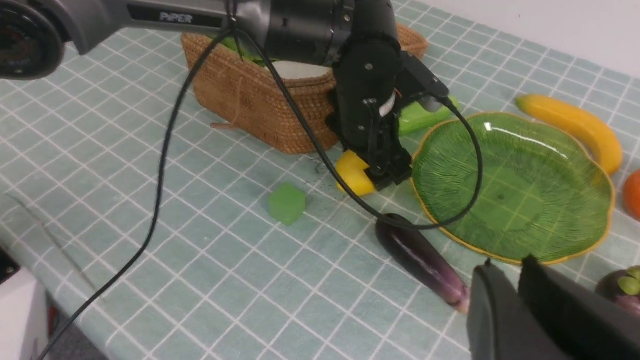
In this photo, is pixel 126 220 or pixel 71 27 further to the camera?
pixel 126 220

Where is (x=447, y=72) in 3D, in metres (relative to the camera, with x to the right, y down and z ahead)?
(0.219, -0.185, 0.795)

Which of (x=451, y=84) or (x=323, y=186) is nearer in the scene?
(x=323, y=186)

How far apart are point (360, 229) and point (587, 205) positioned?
29.0 centimetres

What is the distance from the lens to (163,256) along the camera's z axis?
568 millimetres

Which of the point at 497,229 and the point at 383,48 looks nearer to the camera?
the point at 383,48

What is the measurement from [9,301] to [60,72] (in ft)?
1.44

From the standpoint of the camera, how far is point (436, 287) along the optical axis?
1.678 ft

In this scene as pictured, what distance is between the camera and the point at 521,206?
606 millimetres

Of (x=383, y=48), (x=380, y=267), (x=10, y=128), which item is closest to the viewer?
(x=383, y=48)

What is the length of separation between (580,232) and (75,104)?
0.76 m

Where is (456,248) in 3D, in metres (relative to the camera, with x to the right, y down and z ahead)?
(0.167, 0.084, 0.563)

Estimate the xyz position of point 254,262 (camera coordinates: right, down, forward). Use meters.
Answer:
(-0.079, 0.100, 0.560)

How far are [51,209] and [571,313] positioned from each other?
2.192 feet

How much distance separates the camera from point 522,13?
833 mm

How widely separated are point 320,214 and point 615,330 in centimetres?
52.7

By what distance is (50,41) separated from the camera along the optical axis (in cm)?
31.5

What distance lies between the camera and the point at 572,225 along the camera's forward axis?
57.4 cm

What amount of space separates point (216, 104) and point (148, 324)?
333 mm

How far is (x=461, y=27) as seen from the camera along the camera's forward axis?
88.5 cm

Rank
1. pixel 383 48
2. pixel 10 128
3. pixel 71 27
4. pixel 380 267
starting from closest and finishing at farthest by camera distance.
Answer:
pixel 71 27 → pixel 383 48 → pixel 380 267 → pixel 10 128

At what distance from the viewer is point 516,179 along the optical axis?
635mm

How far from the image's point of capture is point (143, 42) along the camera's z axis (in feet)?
2.85
